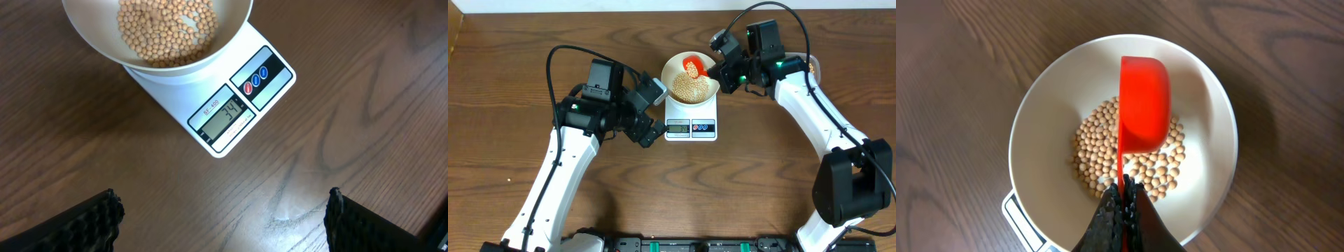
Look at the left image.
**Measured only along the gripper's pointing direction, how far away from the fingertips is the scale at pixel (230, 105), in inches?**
7.5 in.

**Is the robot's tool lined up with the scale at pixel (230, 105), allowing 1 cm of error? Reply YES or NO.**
NO.

